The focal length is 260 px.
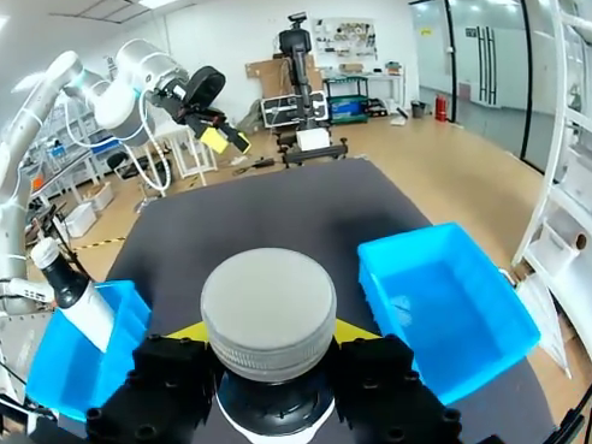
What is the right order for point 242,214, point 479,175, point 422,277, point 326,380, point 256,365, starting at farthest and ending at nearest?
point 479,175, point 242,214, point 422,277, point 326,380, point 256,365

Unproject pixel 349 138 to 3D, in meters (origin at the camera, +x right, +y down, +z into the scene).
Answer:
(0.694, -1.069, 3.113)

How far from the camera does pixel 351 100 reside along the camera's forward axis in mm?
3725

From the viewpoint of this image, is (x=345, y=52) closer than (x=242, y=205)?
No

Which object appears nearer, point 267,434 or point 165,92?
point 267,434

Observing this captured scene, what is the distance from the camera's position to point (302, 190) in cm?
61.8

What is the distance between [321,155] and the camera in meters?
2.50

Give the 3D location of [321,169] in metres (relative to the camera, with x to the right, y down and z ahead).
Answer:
(0.073, -0.149, 0.703)

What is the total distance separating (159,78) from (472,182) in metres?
2.48

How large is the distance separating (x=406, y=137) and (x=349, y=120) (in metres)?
1.06

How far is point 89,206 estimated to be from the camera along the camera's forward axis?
2.17m

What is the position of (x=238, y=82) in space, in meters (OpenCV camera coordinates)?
(-0.902, -2.278, 3.622)

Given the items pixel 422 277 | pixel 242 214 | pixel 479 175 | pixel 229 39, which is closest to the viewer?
pixel 422 277

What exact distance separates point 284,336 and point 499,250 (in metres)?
1.81

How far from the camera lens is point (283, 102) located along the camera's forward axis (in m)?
3.32

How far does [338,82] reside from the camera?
3.69 m

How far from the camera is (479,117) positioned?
9.379 ft

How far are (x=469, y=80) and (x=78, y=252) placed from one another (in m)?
5.50

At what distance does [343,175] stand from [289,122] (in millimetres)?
3004

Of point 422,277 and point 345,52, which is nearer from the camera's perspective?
point 422,277

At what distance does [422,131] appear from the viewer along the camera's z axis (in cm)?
312.1

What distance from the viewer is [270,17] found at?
10.142 feet

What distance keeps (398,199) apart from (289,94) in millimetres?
3341
